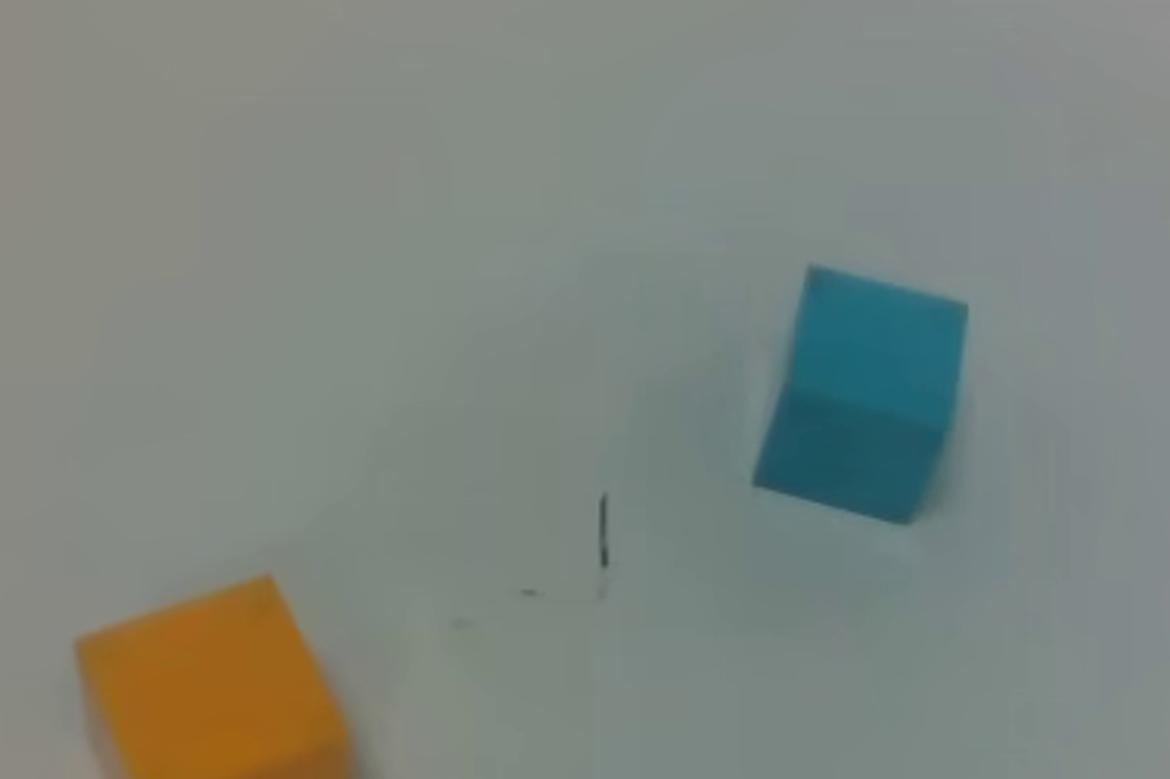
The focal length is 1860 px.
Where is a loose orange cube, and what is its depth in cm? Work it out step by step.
Location: (215, 727)
Opposite edges: (117, 768), (332, 689)
Apparent size = √((332 - 117)² + (768 - 689)²) = 229 px
Physical size ≈ 4.3 cm
Depth = focal length · physical size / apparent size = 1860 · 4.3 / 229 = 34.9 cm
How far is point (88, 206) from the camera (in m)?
0.501
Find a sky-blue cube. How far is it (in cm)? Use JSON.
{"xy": [861, 392], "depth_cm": 43.4}
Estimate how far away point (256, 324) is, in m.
0.480
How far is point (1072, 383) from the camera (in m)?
0.501
